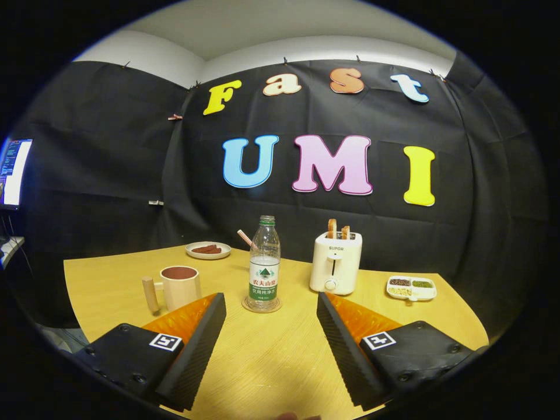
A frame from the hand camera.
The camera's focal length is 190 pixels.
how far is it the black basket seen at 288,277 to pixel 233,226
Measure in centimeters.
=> No black basket visible
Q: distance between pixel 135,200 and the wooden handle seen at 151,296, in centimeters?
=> Approx. 103.7 cm
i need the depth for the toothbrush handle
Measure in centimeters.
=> Not in frame
